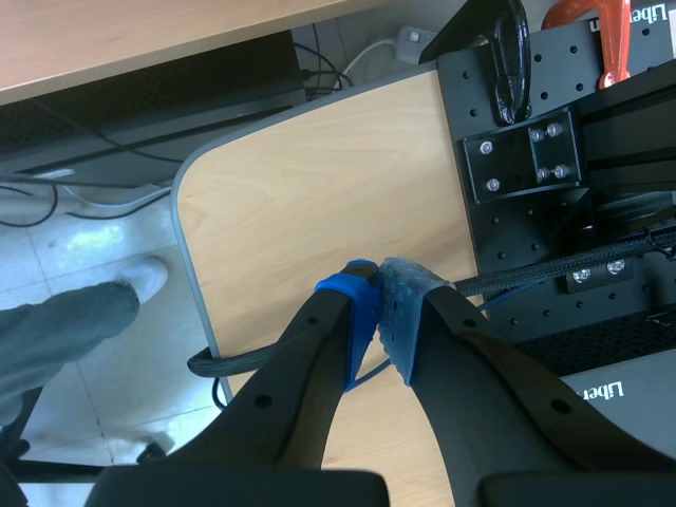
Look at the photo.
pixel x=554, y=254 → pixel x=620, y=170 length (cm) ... 11
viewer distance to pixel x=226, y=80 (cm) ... 49
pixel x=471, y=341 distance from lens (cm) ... 8
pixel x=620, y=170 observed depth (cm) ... 25
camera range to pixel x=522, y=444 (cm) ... 6
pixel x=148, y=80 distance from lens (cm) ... 47
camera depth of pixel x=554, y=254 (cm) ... 35
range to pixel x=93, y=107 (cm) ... 47
